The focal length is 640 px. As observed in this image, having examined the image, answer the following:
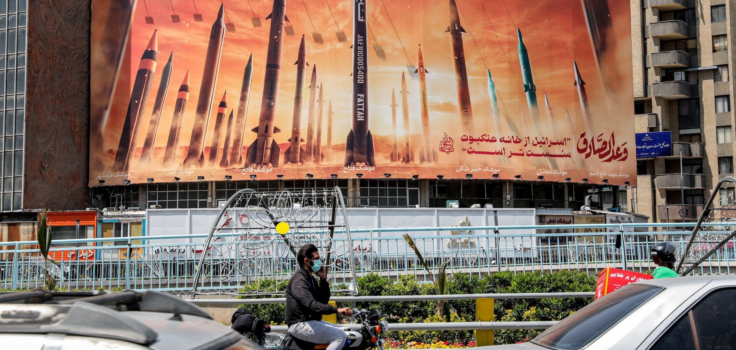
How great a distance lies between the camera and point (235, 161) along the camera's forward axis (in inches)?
1246

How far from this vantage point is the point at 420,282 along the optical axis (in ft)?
40.0

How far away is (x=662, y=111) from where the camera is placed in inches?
1816

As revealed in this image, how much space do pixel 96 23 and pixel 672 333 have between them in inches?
1462

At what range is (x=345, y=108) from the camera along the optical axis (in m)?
31.8

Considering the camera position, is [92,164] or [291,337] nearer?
[291,337]

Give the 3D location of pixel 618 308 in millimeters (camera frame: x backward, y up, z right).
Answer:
(-3643, -766, 1434)

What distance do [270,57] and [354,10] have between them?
4895 mm

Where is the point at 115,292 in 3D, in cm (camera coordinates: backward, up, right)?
(-260, -48, -103)

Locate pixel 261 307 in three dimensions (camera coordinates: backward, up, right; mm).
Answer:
(-9742, -2036, -1631)

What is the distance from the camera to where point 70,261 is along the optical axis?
43.8 ft

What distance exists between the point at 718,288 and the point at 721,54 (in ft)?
157

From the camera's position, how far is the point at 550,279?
35.8 ft

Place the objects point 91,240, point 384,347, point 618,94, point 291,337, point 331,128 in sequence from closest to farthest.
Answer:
point 291,337 < point 384,347 < point 91,240 < point 331,128 < point 618,94

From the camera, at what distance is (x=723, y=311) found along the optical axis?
3.40m

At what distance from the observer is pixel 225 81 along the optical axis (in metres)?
32.5

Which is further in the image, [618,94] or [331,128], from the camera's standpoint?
[618,94]

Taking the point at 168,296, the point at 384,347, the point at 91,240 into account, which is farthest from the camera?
the point at 91,240

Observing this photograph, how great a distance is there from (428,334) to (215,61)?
26126mm

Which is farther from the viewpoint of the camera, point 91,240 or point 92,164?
point 92,164

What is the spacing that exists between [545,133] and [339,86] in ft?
37.0

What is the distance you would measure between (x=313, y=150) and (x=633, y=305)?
1109 inches

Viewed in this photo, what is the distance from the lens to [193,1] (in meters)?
33.2
